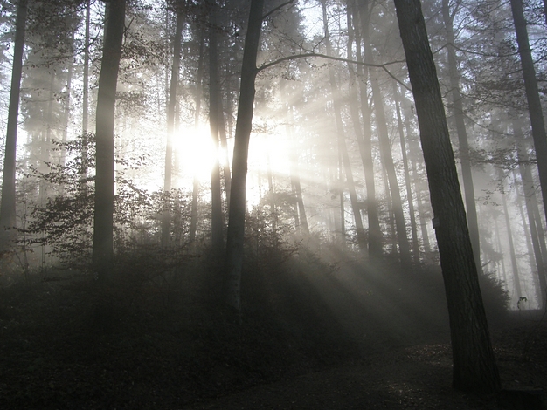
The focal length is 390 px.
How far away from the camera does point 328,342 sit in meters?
9.27

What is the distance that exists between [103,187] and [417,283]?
1139cm

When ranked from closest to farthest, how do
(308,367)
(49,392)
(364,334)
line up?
(49,392) → (308,367) → (364,334)

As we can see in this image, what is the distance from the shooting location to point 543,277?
75.3 feet

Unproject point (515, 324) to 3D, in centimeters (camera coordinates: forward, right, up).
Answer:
(1154, 725, -359)

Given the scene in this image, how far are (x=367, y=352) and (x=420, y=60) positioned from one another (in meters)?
6.58

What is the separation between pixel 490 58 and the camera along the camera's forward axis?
15925 mm

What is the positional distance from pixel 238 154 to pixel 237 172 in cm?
40

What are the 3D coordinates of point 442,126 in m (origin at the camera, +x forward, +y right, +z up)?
(5.98, 2.64, 1.23)

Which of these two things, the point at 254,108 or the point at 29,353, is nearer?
the point at 29,353

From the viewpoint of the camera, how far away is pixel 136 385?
573cm

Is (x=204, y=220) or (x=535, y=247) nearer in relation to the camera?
(x=204, y=220)

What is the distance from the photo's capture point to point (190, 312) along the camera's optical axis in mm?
8003

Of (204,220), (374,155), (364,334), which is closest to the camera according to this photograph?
(364,334)

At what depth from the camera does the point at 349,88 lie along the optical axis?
1827 centimetres

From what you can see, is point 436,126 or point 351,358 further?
point 351,358

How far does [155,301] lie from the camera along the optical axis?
7.87 m

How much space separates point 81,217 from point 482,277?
601 inches

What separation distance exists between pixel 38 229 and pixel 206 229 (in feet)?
20.2

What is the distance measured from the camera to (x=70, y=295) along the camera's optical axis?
789 cm

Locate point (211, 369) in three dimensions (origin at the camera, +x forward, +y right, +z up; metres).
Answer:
(6.76, -1.06, -2.83)

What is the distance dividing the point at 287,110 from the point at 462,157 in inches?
414

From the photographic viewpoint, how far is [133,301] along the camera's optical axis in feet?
23.7
